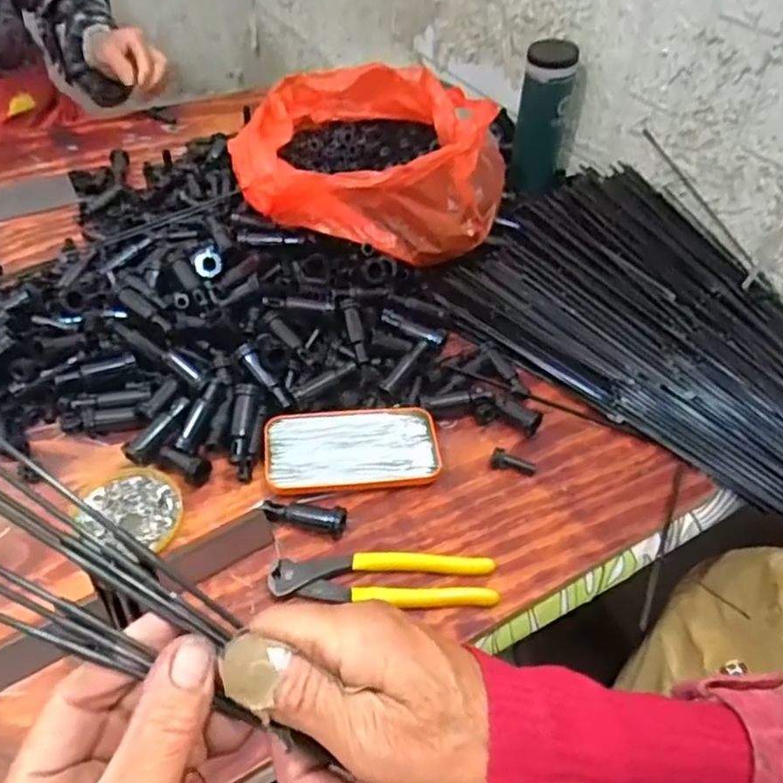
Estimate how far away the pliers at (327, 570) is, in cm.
50.5
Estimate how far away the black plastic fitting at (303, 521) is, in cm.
53.3
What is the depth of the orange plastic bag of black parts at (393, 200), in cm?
75.3
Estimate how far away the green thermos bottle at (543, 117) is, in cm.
85.1
